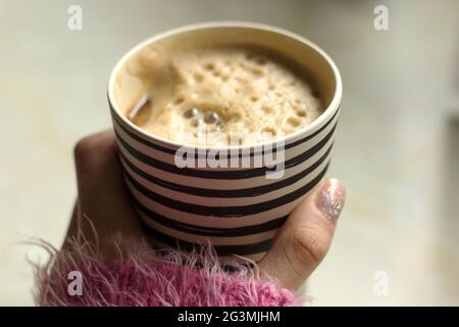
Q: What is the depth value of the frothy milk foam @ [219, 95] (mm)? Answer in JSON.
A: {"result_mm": 382}
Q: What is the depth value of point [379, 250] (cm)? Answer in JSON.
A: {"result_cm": 47.7}
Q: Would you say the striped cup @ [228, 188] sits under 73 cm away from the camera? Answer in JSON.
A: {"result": true}
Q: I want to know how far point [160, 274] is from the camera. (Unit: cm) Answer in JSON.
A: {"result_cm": 35.6}
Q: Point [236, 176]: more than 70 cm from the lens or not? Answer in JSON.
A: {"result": false}
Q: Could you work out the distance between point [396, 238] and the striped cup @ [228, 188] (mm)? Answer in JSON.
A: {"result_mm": 164}
